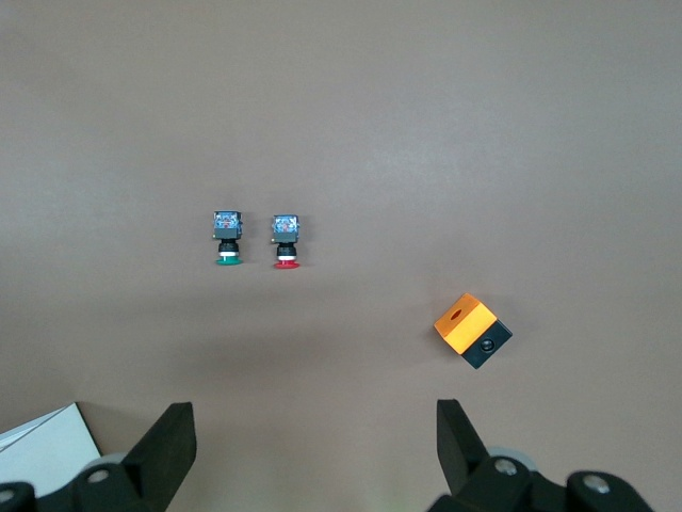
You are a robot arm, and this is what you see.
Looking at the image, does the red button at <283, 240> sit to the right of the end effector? No.
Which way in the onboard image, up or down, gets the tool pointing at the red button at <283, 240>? Up.
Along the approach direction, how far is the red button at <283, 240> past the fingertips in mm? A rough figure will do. About 443 millimeters.
